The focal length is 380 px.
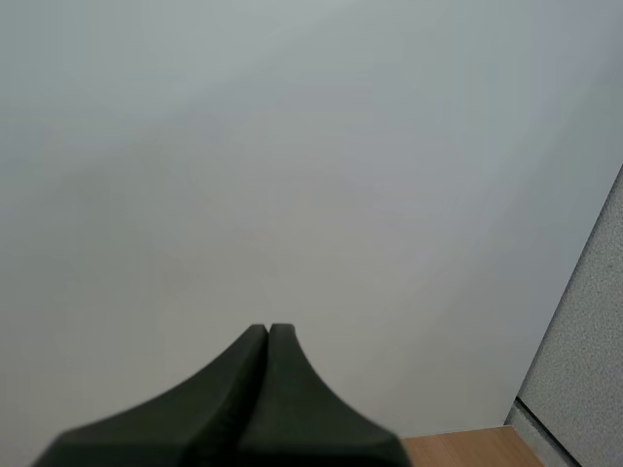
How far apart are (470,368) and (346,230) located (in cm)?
24.2

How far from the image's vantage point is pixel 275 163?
0.277 metres

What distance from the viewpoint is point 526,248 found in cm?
37.3

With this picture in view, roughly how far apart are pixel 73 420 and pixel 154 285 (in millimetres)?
154

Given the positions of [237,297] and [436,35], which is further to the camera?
[237,297]

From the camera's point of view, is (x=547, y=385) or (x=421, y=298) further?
(x=547, y=385)

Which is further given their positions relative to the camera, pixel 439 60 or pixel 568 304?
pixel 568 304

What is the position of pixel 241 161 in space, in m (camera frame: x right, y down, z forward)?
(-0.052, -0.055, 0.270)

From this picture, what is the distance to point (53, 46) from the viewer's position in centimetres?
21.7

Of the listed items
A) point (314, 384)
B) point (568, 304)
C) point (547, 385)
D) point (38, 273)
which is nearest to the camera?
point (314, 384)

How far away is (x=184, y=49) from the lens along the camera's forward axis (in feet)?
0.767

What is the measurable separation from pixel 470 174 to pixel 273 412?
30.8cm

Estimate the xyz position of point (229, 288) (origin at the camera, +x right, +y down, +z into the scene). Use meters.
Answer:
(-0.069, 0.042, 0.309)

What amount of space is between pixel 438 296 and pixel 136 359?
0.918 feet

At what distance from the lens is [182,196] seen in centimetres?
27.0

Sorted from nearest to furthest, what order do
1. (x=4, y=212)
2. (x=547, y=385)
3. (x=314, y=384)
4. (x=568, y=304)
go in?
(x=314, y=384) → (x=4, y=212) → (x=568, y=304) → (x=547, y=385)

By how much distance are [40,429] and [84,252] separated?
0.177 metres

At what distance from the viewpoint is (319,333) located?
351 mm

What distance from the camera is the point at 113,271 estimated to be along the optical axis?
0.279m

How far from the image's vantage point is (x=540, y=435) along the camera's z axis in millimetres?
447

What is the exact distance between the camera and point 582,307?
398 mm

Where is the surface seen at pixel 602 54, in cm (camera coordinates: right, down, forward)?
(24.0, -15.2, 31.1)

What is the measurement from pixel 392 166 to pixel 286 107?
9.7cm
